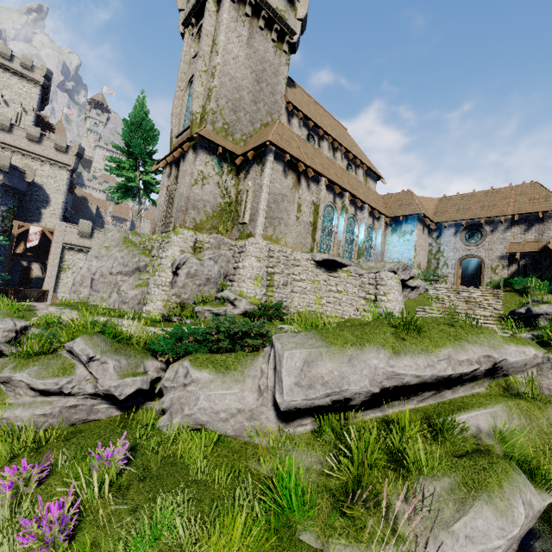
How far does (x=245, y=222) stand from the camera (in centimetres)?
1712

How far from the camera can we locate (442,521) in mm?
4406

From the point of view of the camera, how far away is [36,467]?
4617 millimetres

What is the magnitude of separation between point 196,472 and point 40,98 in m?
68.6

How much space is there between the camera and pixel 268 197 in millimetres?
16719

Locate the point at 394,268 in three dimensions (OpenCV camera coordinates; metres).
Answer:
(7.21, -0.45, 16.78)

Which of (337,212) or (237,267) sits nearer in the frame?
(237,267)

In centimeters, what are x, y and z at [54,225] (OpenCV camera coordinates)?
(-3068, -700, 3828)

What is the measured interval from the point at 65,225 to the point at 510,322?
4475 cm

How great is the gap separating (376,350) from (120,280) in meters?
16.2

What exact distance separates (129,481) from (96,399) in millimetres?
2398

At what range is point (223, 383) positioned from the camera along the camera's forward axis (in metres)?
6.51

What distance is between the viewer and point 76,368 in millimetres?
6312

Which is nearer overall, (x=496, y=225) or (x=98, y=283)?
(x=98, y=283)

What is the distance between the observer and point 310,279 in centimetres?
1780

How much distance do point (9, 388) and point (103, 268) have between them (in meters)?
12.8

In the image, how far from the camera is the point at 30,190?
3838 cm

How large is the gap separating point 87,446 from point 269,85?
2318cm

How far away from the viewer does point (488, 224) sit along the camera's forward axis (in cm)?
2294

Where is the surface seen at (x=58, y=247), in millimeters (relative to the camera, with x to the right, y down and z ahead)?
(-27987, -3602, 35469)

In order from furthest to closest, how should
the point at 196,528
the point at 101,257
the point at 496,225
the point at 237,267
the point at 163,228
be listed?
the point at 496,225 → the point at 101,257 → the point at 163,228 → the point at 237,267 → the point at 196,528

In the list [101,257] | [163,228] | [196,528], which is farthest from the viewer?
[101,257]

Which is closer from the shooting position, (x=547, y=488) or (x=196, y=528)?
(x=196, y=528)
